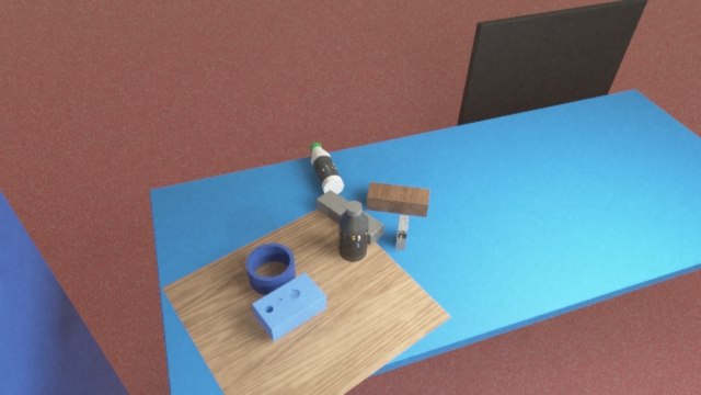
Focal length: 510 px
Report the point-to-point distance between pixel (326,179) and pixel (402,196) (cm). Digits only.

17.5

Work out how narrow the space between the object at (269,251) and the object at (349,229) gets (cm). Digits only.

9.8

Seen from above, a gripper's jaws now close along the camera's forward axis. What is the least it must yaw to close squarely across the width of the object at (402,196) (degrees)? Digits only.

9

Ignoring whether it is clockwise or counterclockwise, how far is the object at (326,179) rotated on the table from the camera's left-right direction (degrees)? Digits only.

71

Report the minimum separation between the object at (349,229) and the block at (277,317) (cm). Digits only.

9.7

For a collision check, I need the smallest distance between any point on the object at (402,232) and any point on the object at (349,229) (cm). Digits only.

6.0

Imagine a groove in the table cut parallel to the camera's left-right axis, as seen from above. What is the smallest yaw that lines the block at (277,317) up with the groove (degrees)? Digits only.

38

